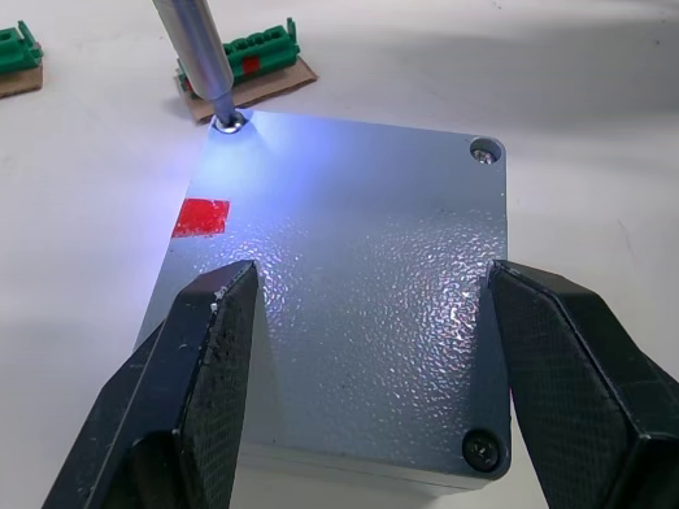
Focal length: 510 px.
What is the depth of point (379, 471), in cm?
9.3
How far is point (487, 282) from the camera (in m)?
0.101
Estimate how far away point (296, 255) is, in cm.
10.7
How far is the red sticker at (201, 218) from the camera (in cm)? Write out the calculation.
Physical size ≈ 1.1 cm
Edges: (178, 218), (226, 218)
Size in the image = 226 - 178 = 48 px
Depth = focal length * physical size / size in the image = 510 * 1.1 / 48 = 11.7 cm
